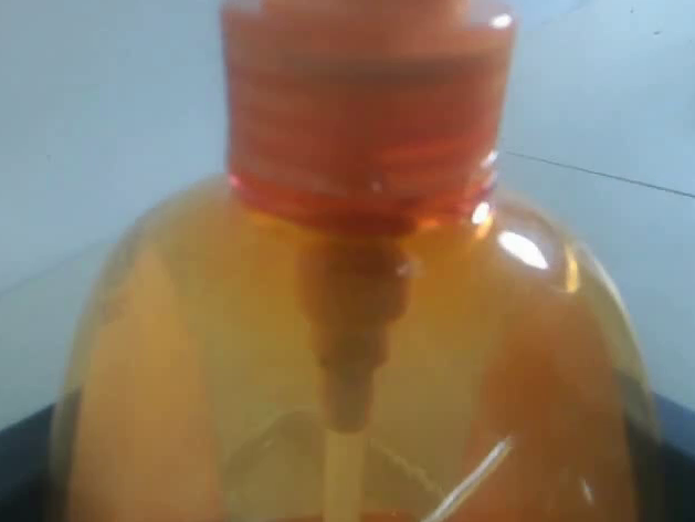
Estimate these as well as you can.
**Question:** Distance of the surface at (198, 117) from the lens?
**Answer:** I'd say 22.1 inches.

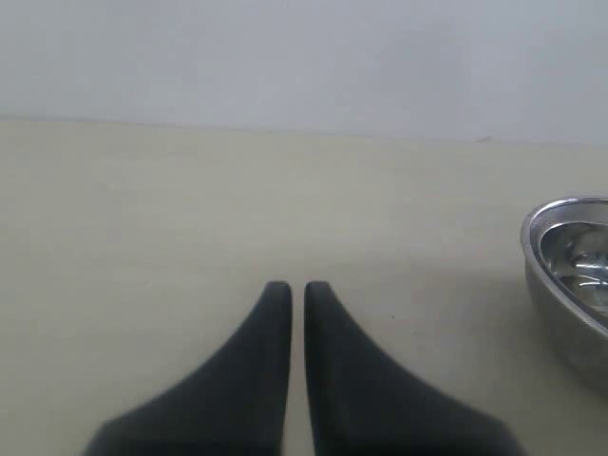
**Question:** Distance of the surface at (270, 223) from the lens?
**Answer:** I'd say 18.5 inches.

